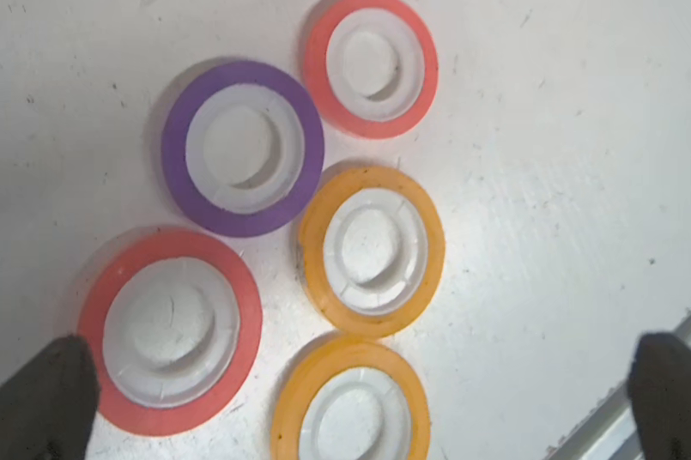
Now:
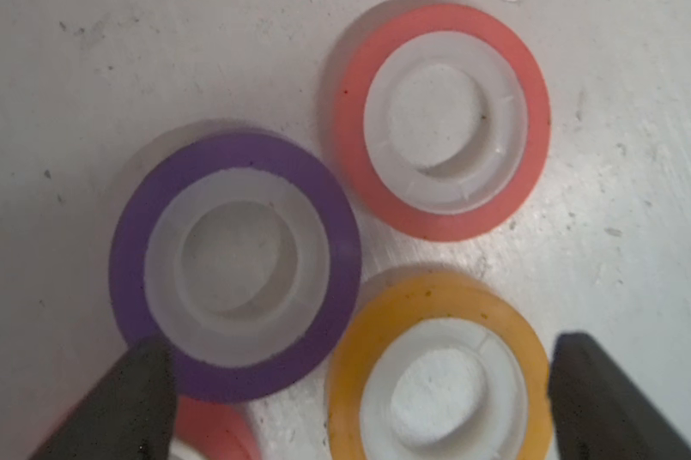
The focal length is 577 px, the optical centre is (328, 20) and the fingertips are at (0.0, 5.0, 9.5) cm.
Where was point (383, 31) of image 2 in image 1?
[336, 8]
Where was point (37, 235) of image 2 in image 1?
[108, 125]
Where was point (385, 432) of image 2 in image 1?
[339, 266]
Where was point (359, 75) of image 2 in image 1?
[321, 33]
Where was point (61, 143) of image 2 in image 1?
[125, 66]
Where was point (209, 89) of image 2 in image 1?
[224, 37]
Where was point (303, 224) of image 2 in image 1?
[288, 125]
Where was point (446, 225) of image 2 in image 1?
[376, 129]
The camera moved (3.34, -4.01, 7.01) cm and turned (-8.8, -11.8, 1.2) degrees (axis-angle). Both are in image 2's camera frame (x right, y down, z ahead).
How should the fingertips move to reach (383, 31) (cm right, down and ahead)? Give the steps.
In image 1: (336, 8)
Lens distortion: small
Without the rotation = (336, 8) rotated by (8.8, 11.8, -1.2) degrees = (457, -85)
Shift in y = -85 − 31 = -116 px
Pixels from centre = -85 − 20 = -105 px
Depth = (focal length × move down − pixels from centre × move ahead) ÷ shift = (577 × (-4.01) − (-105) × 7.01) ÷ (-116) = (-2313.77 − (-736.05)) ÷ (-116) = -1577.72 ÷ (-116) = 13.6 cm
Right of the camera = (x − centre x) × depth ÷ focal length = (383 − 328) × 13.6 ÷ 577 = 1.3 cm
Down from the camera = (y − centre y) × depth ÷ focal length = (31 − 20) × 13.6 ÷ 577 = 0.3 cm
Offset = (right, down, depth) − fingertips = (1.3, 0.3, 13.6) − (0.0, 5.0, 9.5) = (1.3, -4.7, 4.1) cm
Is that point where the fingertips would close? no
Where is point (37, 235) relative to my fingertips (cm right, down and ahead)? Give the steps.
In image 1: (108, 125)
Lens distortion: small
Without the rotation = (108, 125) rotated by (8.8, 11.8, -1.2) degrees = (240, 35)
Shift in x = 240 − 37 = 203 px
Pixels from centre = 240 − 328 = -88 px
Depth = (focal length × move right − pixels from centre × move ahead) ÷ shift = (577 × 3.34 − (-88) × 7.01) ÷ 203 = (1927.18 − (-616.88)) ÷ 203 = 2544.06 ÷ 203 = 12.5 cm
Right of the camera ≈ -6.3 cm
Down from the camera ≈ 4.4 cm
Offset = (right, down, depth) − fingertips = (-6.3, 4.4, 12.5) − (0.0, 5.0, 9.5) = (-6.3, -0.6, 3.0) cm
Is that point where the fingertips would close? no
